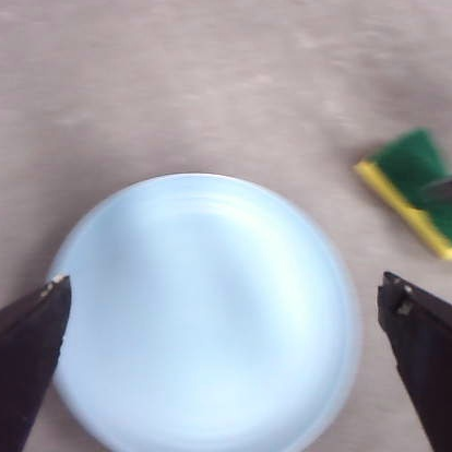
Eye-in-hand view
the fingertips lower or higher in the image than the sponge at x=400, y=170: Lower.
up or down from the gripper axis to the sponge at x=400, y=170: Down.
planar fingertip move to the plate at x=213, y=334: 0.3 in to the left, 5.5 in down.
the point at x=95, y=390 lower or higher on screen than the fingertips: Lower.
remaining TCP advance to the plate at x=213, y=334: 6.6 in.
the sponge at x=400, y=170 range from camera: 16.1 in.
